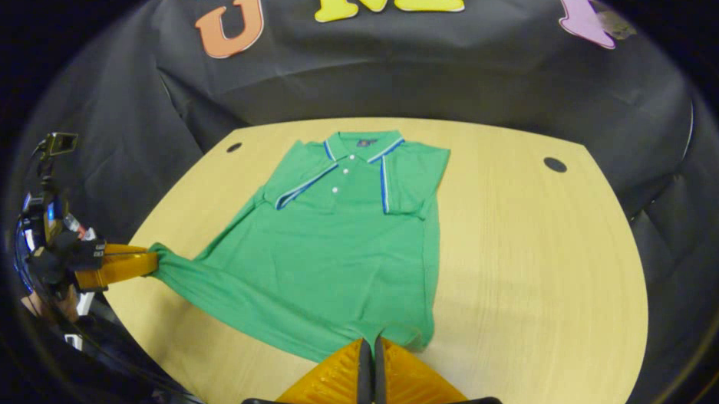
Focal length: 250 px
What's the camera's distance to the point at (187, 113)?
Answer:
75.4 centimetres.
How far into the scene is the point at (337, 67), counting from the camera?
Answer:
56.0 centimetres.
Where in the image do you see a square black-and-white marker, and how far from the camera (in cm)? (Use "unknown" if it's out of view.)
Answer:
unknown
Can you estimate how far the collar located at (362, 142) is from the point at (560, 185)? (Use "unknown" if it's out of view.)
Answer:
43.2 centimetres.
